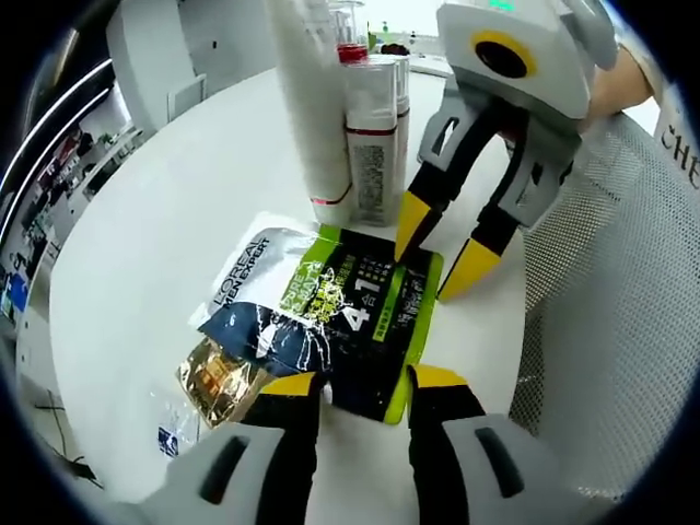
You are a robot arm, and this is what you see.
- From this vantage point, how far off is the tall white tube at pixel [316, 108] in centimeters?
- 9.8 cm or so.
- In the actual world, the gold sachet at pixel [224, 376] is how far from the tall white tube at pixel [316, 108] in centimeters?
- 16.8 cm
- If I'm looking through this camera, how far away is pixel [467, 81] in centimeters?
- Looks like 9.0 cm.
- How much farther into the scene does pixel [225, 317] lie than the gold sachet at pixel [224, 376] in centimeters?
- About 2.2 cm further away.
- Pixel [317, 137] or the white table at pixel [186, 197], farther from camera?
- That would be the white table at pixel [186, 197].
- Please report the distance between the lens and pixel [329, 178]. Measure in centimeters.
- It's about 13.8 cm away.
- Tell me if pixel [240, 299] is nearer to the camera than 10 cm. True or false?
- False.
